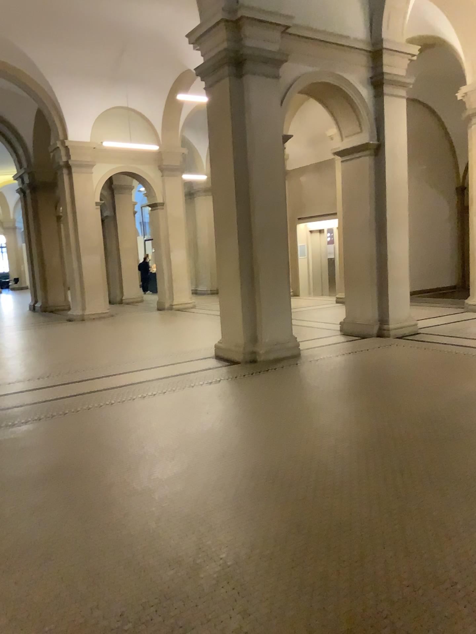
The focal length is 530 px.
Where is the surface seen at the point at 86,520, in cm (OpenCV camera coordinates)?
(-90, 126, 315)

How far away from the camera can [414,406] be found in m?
4.74

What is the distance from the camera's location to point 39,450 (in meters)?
4.35

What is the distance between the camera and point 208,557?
8.83ft

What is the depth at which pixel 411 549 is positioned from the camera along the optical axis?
8.70 feet

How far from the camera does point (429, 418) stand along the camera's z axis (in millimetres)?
4430

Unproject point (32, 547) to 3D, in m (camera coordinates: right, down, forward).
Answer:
(-1.12, 1.30, 2.88)

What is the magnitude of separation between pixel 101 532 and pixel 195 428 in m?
1.71

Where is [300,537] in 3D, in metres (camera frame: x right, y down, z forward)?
(0.34, 1.22, 2.82)

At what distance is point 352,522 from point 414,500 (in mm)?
470

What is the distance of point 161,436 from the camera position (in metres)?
4.50

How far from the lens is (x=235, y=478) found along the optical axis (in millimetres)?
3594

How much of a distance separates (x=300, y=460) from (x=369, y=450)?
0.54 metres

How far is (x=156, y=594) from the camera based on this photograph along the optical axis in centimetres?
241

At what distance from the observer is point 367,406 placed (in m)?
4.85

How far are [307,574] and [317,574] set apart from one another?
0.05 meters
